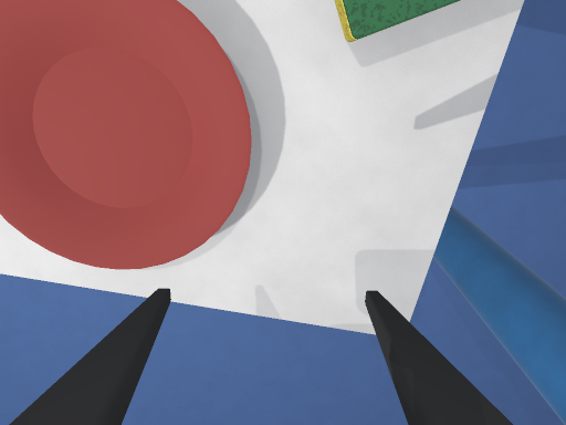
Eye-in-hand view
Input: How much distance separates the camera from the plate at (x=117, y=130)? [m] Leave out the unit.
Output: 0.241
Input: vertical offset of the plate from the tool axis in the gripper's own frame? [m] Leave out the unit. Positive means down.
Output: -0.047
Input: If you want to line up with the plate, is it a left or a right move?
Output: left
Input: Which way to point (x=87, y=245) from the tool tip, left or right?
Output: left
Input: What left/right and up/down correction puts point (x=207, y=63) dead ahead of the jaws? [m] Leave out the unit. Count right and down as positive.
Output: -0.034, -0.085
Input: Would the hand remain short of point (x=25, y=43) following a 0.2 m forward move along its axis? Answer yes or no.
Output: No
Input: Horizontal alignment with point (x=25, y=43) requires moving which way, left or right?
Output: left
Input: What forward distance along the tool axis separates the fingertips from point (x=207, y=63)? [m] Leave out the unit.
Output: 0.101
